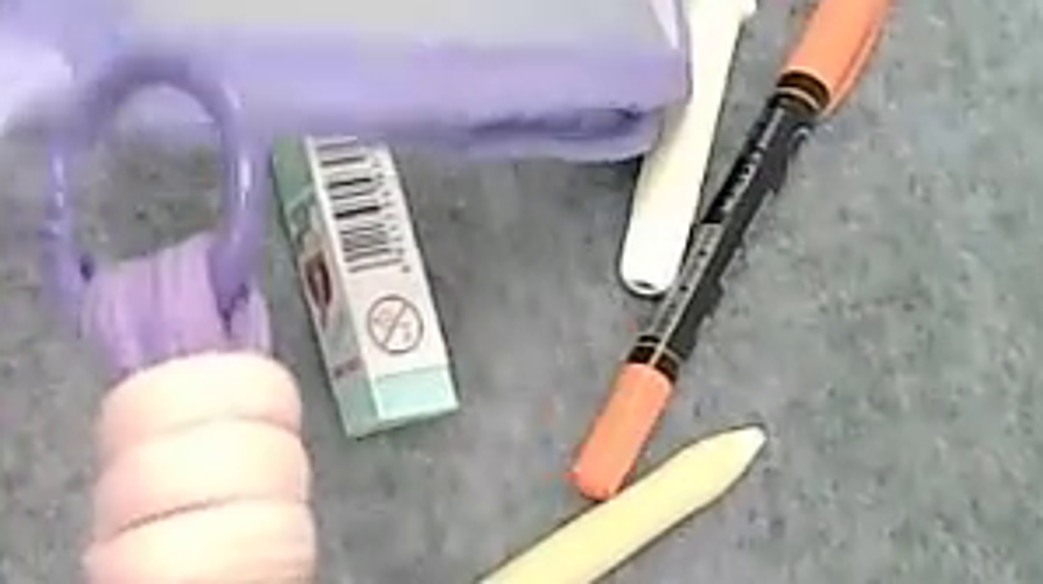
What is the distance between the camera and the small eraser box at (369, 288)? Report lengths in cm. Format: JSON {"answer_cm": 26.2}
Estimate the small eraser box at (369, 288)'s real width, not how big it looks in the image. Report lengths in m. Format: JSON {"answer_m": 0.020}
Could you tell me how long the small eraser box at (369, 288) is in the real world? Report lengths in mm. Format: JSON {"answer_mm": 49}
